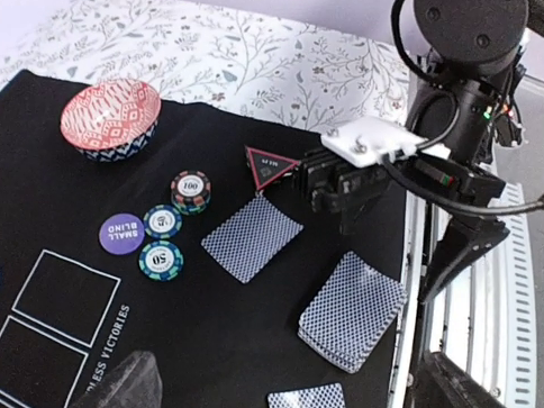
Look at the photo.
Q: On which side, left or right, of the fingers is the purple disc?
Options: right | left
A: left
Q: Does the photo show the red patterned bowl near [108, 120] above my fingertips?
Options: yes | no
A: yes
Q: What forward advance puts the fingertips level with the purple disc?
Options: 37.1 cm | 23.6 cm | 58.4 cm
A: 23.6 cm
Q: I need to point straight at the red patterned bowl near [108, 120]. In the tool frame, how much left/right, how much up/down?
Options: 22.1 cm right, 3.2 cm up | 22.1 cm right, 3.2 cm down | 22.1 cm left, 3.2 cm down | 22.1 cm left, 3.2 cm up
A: 22.1 cm left, 3.2 cm down
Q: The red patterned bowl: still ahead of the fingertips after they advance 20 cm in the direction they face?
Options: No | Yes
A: Yes
